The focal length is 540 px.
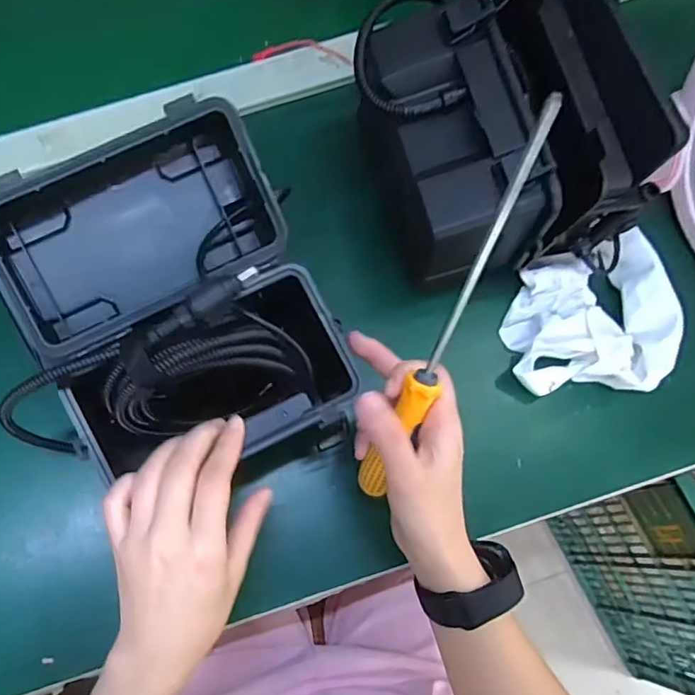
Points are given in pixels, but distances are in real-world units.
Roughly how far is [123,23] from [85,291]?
0.567 m

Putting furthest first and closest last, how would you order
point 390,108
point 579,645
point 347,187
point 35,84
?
point 579,645, point 35,84, point 347,187, point 390,108

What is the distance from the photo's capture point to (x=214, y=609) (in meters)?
0.286

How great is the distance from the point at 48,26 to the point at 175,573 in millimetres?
780

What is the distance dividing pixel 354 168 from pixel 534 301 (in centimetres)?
18.3

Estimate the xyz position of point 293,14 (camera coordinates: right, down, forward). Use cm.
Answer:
(-7.5, -36.9, 70.5)

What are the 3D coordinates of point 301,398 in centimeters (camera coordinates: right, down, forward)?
(-3.2, 3.5, 34.5)

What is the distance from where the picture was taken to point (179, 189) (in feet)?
1.232

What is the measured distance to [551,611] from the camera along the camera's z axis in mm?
1087

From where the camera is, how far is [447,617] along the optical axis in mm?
342

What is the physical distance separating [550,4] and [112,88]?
58.3 centimetres

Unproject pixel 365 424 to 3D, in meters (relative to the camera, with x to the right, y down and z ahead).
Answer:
(0.007, 0.047, 0.317)

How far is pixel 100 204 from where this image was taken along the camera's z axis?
1.174ft

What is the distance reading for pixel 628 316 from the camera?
0.476 meters

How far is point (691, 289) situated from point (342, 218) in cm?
27.4

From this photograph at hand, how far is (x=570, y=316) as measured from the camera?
463 millimetres

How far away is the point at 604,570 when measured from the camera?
105.5 cm

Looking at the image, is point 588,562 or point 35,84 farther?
point 588,562

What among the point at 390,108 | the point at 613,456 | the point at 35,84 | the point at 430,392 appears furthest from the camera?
the point at 35,84

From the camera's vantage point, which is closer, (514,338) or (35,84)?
(514,338)

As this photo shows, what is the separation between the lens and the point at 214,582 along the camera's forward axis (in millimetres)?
280

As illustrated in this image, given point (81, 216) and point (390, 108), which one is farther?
point (390, 108)

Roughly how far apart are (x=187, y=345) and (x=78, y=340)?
0.081 meters
